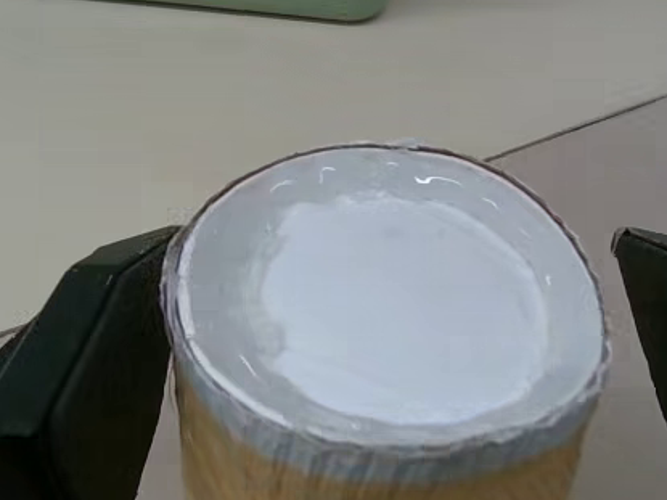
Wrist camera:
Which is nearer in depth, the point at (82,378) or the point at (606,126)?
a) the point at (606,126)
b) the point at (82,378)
b
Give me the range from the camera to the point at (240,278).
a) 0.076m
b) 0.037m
a
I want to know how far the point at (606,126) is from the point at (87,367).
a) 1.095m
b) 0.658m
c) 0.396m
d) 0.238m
d
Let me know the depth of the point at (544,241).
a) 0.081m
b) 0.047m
a
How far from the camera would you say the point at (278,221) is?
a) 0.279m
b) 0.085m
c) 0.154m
b
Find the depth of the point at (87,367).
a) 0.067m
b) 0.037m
a
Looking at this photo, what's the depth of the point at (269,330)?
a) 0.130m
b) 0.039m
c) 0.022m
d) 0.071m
d
